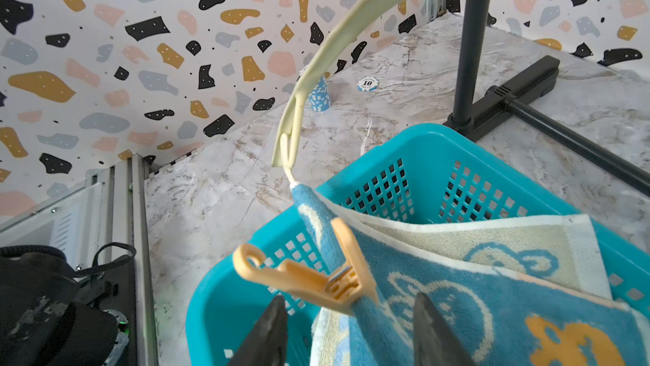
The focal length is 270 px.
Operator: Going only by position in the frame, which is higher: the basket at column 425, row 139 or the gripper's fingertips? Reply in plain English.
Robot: The basket at column 425, row 139 is higher in the frame.
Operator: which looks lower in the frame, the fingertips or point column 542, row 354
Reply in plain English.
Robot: In the frame, point column 542, row 354 appears lower than the fingertips.
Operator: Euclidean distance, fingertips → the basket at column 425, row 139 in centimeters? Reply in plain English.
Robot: That's about 19.8 cm.
